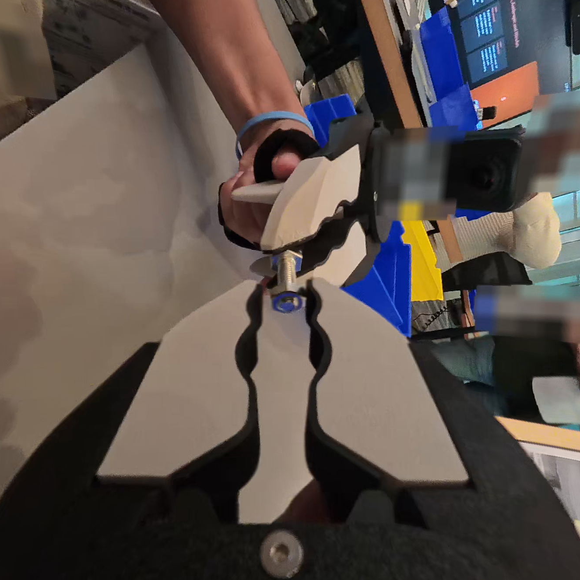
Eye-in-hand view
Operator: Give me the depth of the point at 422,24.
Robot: approximately 58.3 inches
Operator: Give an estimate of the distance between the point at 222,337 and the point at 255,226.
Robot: approximately 6.4 inches
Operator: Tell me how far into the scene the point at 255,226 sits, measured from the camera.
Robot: approximately 9.8 inches
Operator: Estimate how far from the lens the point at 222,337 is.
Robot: approximately 3.8 inches
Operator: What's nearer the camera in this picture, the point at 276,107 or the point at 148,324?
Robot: the point at 148,324
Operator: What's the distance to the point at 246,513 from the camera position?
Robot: approximately 11.8 inches
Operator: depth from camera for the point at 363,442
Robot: approximately 2.7 inches
